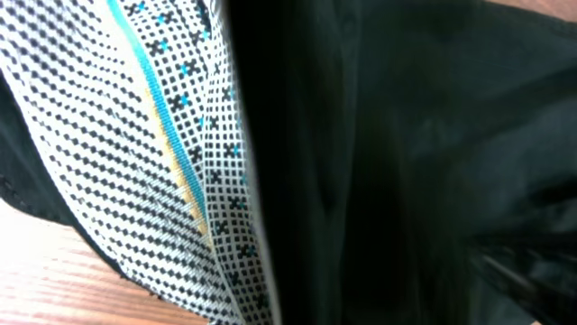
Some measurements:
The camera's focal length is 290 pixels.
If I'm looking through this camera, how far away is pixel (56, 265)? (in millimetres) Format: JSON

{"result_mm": 179}

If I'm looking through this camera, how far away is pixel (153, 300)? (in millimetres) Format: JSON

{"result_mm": 201}

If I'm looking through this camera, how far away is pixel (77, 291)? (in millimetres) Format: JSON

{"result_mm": 186}

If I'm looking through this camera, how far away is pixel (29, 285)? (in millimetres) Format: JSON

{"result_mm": 177}

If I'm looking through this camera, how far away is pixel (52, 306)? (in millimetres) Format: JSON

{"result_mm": 184}

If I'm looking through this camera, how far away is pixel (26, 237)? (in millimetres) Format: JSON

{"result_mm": 170}

